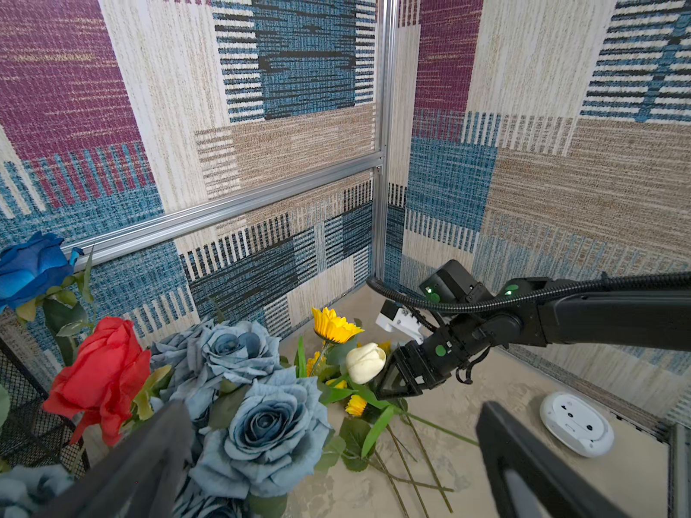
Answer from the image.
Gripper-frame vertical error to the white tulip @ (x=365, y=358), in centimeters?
Down: 15.0 cm.
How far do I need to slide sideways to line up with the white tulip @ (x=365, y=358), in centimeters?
Right: 2.5 cm.
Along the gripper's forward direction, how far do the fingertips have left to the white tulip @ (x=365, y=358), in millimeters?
168 mm.
